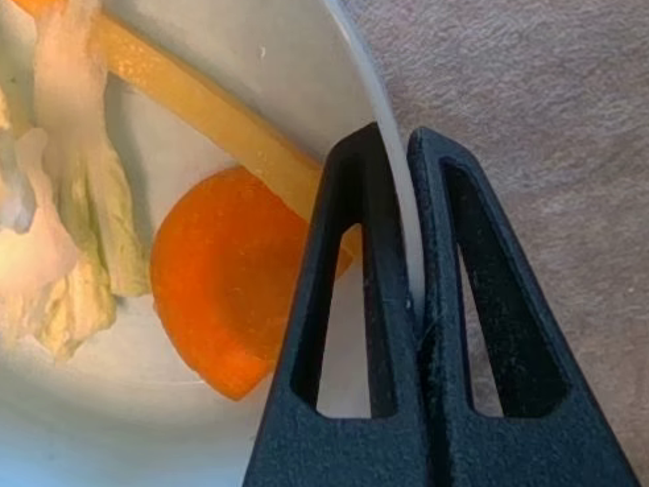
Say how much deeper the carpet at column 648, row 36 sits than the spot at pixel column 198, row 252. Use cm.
approx. 55.9 cm
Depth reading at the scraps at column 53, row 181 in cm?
approx. 15.0 cm
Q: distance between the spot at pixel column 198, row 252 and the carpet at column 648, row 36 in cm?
approx. 65.9 cm
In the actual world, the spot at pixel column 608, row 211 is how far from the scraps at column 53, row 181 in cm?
approx. 65.4 cm
